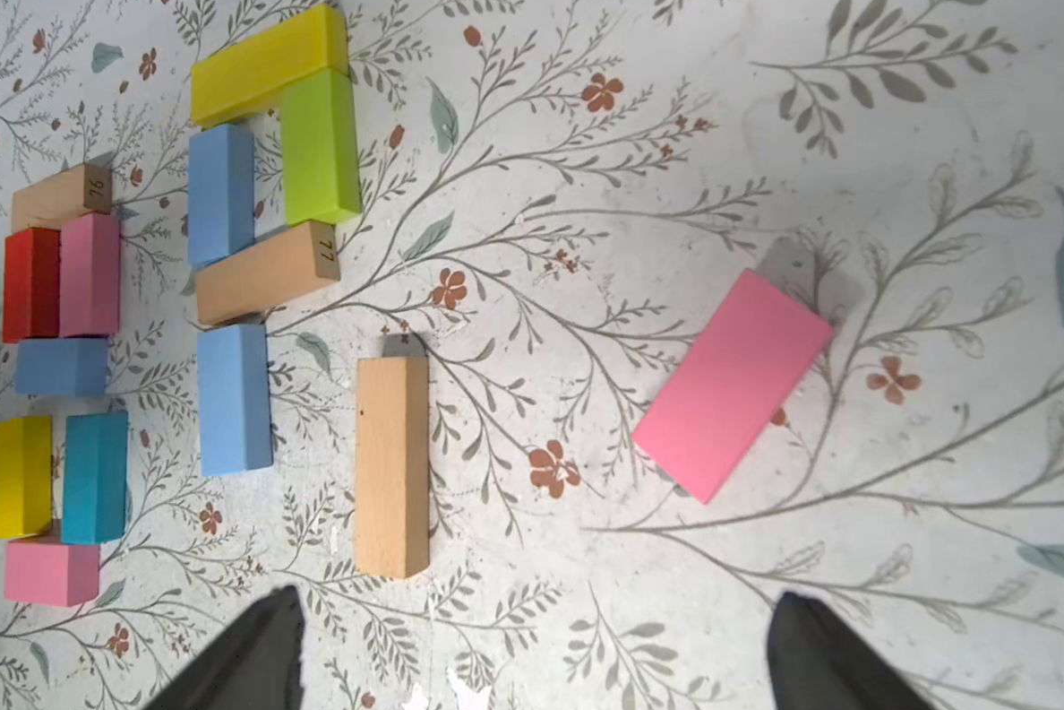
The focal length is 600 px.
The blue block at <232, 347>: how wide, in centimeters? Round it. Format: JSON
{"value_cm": 3}
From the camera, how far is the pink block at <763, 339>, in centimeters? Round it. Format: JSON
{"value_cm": 17}
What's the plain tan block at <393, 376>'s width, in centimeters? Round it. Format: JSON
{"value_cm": 3}
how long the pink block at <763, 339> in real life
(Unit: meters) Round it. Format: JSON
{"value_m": 0.06}
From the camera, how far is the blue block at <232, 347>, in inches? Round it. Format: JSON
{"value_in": 11}
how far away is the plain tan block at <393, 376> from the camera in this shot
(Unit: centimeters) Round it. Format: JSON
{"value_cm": 23}
